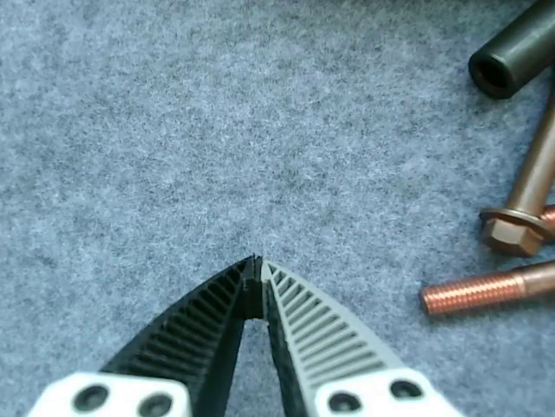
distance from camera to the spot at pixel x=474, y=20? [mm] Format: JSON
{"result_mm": 127}
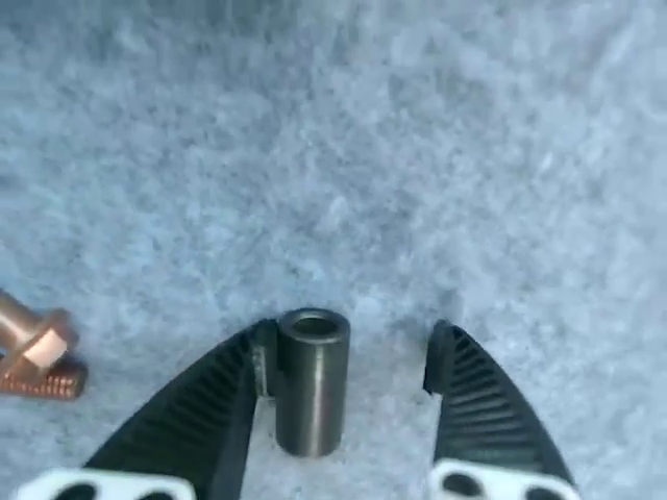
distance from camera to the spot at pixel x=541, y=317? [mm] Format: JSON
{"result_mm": 119}
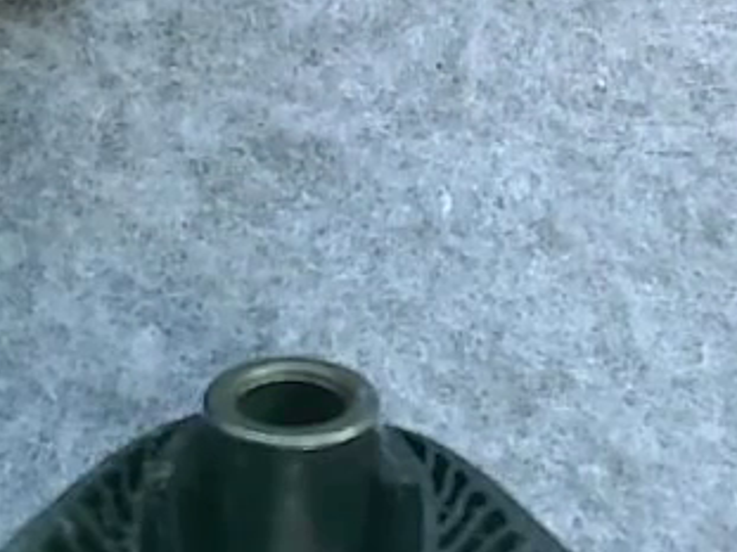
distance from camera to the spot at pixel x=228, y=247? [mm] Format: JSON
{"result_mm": 158}
